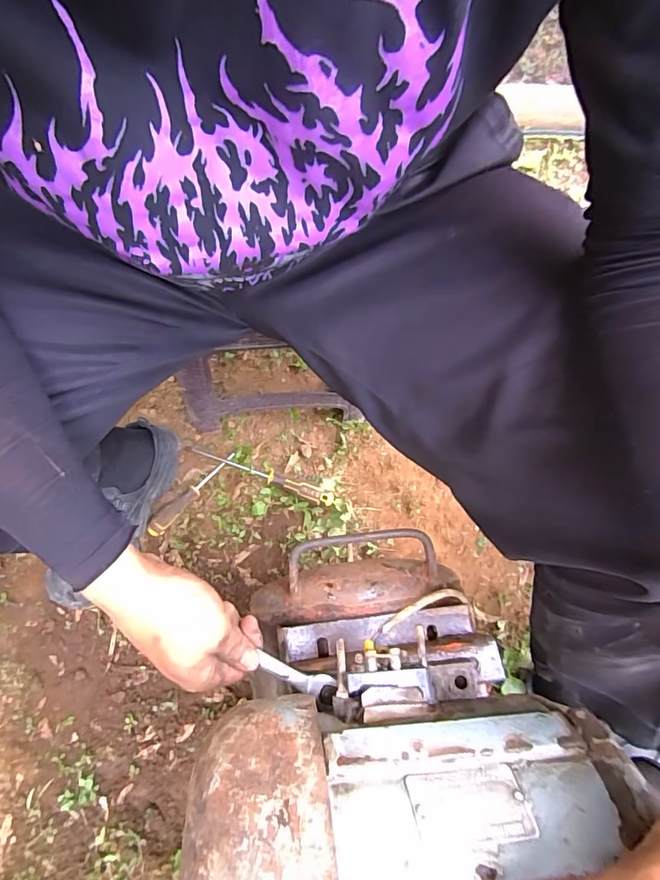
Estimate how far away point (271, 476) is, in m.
0.749
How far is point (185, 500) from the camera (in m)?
0.749
